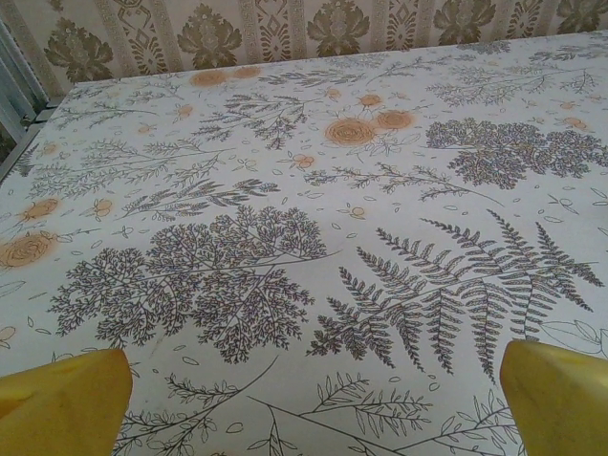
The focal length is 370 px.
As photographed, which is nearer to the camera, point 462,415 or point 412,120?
point 462,415

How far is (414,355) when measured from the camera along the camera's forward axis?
6.80 inches

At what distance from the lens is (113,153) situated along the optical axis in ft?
1.009

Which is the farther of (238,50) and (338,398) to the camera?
(238,50)

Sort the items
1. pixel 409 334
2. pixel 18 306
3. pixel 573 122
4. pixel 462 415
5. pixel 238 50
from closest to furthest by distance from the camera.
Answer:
1. pixel 462 415
2. pixel 409 334
3. pixel 18 306
4. pixel 573 122
5. pixel 238 50

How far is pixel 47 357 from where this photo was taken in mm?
185

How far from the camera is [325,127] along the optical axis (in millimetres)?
314

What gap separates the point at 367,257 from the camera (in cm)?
21.5

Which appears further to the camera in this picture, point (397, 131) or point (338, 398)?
point (397, 131)

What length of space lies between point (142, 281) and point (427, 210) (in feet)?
0.584

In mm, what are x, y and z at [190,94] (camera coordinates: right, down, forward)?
(-113, -134, 372)

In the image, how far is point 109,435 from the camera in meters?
0.087

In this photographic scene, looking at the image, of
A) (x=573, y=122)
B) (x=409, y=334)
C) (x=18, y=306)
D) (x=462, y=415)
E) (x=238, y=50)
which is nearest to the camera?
(x=462, y=415)

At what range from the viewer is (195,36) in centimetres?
40.3

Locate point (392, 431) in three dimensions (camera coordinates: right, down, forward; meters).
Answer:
(0.036, 0.084, 0.151)

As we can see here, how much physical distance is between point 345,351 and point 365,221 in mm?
88

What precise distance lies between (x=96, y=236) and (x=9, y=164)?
0.614 ft

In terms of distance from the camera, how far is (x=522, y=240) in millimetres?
215

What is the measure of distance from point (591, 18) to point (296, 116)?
38.1 centimetres

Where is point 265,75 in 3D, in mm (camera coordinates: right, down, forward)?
(-41, -161, 391)

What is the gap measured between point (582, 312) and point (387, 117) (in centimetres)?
20.4

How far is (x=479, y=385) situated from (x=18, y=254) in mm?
272

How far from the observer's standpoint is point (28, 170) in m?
0.299
